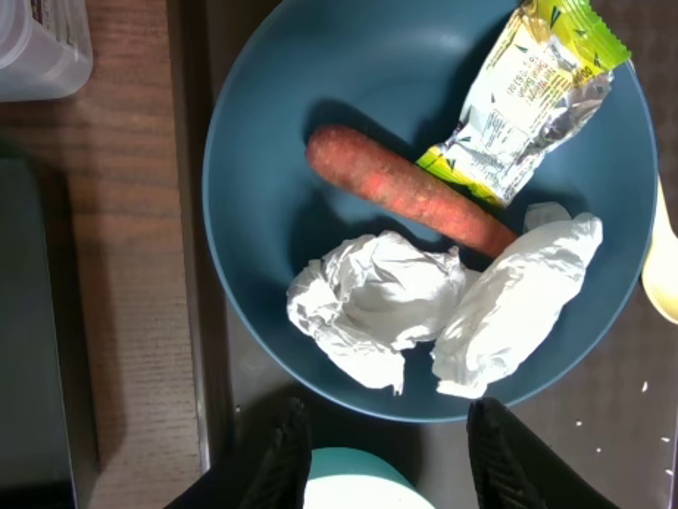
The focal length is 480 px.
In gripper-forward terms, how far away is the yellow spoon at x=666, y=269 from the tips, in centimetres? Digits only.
17.5
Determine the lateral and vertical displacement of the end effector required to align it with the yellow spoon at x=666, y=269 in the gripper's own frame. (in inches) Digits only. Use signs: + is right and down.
+6.5, +2.3
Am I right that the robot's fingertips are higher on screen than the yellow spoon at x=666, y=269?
no
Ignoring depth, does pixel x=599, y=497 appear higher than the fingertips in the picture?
no
